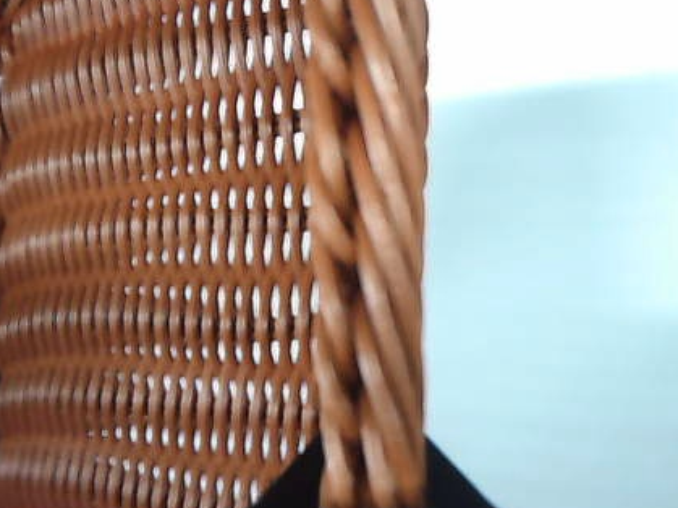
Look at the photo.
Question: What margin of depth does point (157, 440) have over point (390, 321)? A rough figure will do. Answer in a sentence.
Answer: The difference in camera distance, point (157, 440) minus point (390, 321), is 0.11 metres.

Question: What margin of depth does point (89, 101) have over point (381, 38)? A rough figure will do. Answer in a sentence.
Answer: The difference in camera distance, point (89, 101) minus point (381, 38), is 0.14 metres.

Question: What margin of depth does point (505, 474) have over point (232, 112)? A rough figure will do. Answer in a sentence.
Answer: The difference in camera distance, point (505, 474) minus point (232, 112), is 0.11 metres.

